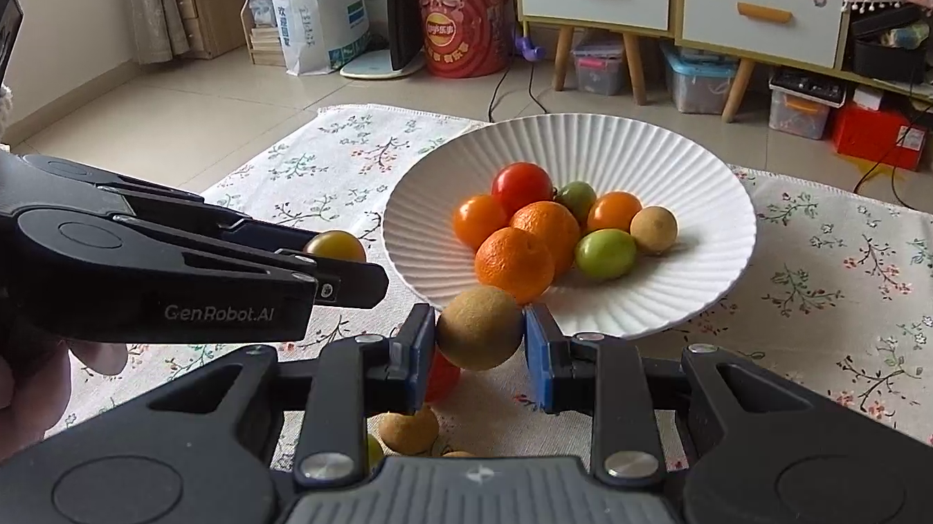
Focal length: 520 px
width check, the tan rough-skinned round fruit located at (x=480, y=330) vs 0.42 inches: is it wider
Yep.
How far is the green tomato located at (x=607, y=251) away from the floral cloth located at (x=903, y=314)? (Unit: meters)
0.196 meters.
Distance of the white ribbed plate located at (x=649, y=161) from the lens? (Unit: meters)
0.323 meters.
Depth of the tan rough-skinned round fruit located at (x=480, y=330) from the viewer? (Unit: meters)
0.131 meters.
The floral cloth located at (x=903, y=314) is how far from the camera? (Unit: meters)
0.223 meters.
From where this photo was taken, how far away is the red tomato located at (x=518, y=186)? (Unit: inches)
11.5 inches.
